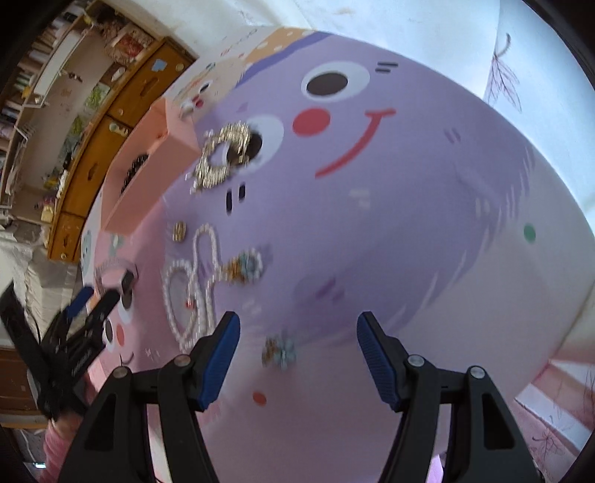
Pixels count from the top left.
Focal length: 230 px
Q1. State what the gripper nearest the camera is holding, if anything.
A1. Nothing

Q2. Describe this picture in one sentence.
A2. A black gripper with blue fingertips is open over a surface printed with cartoon faces, where several pieces of jewelry and a pink box lie, while a second gripper is visible at the left.

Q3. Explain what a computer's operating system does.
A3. It manages the computer's hardware and lets other programs run on it.

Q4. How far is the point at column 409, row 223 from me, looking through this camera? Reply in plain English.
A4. In this image, the depth of the point at column 409, row 223 is roughly 5.0 inches.

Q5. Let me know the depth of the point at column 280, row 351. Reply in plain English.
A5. From the viewpoint of this photo, the point at column 280, row 351 is 5.9 inches away.

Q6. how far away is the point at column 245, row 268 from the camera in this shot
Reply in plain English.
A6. The estimated depth of the point at column 245, row 268 from the camera is 6.0 inches.

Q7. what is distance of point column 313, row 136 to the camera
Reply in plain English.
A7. The camera is separated from point column 313, row 136 by 6.4 inches.

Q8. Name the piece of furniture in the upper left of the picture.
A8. A wooden cabinet with drawers

